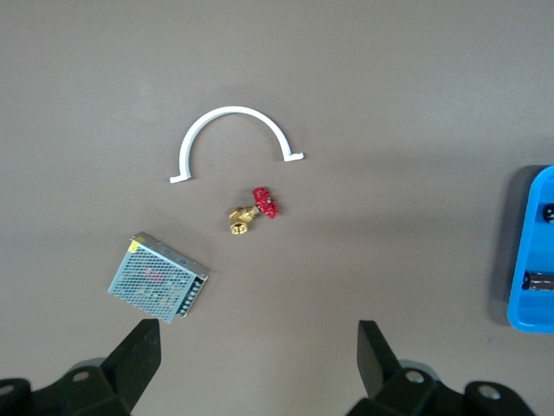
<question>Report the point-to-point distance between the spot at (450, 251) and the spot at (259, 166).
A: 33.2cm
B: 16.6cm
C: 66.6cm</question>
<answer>A</answer>
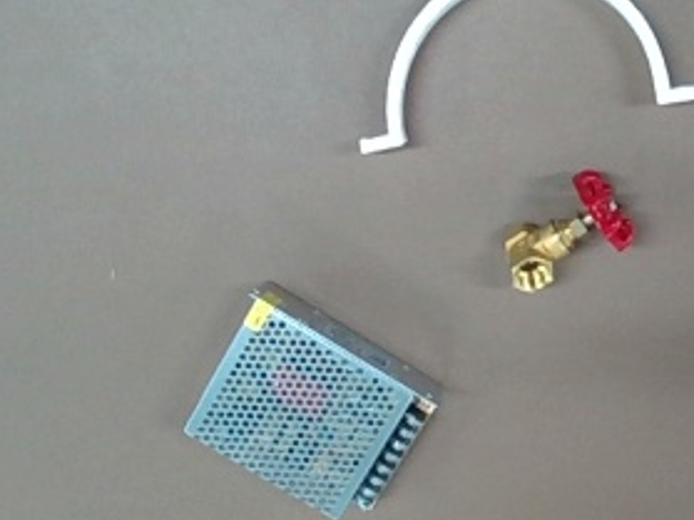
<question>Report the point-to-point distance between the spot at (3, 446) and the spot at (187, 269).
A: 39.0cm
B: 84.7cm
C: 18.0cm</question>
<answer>C</answer>
